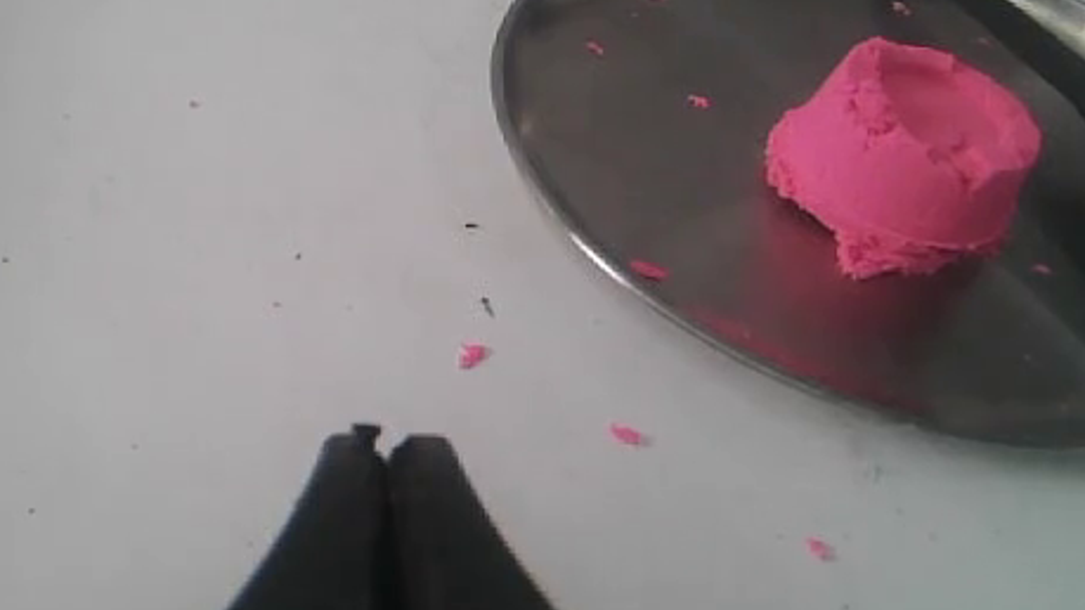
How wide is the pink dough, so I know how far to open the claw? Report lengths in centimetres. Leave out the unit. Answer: 6.8
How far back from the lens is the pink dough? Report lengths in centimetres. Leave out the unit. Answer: 32.9
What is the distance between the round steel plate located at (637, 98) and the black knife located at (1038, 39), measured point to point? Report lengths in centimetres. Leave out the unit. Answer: 17.1
